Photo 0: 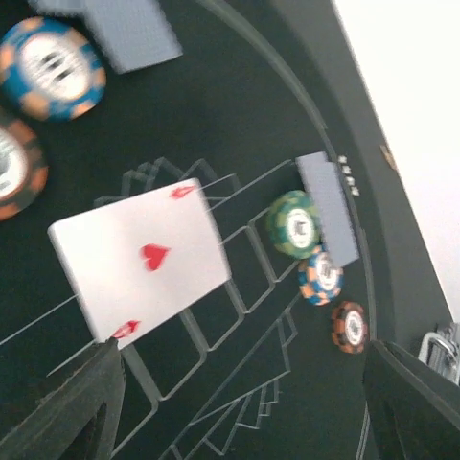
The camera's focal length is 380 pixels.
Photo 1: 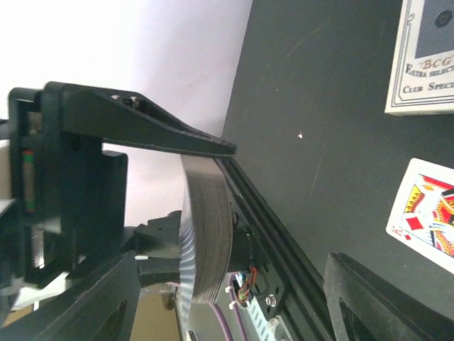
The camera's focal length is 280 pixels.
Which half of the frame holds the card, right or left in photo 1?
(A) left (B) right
(B) right
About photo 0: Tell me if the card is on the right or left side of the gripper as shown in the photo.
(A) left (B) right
(A) left
